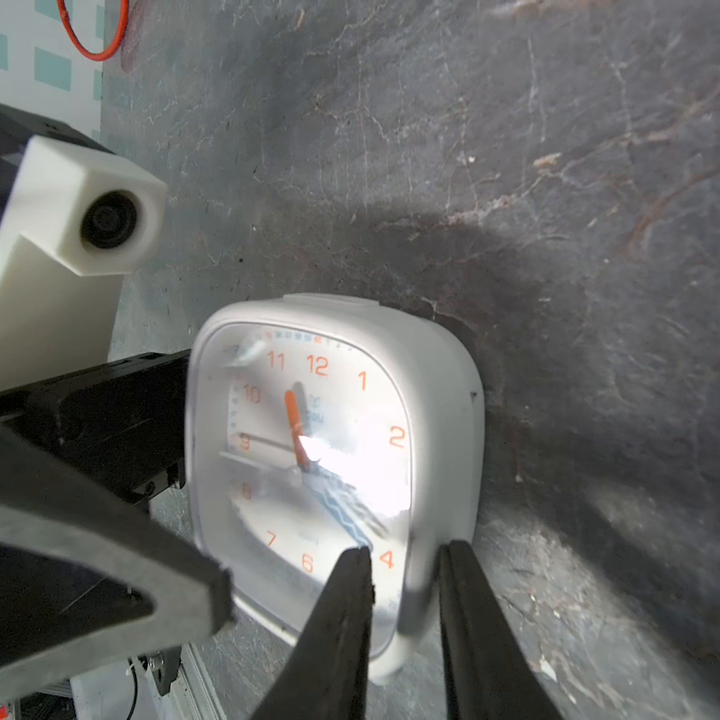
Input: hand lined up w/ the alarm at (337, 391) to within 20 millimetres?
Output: nope
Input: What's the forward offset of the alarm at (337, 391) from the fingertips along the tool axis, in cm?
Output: 3.3
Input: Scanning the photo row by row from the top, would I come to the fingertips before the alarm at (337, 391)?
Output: nope
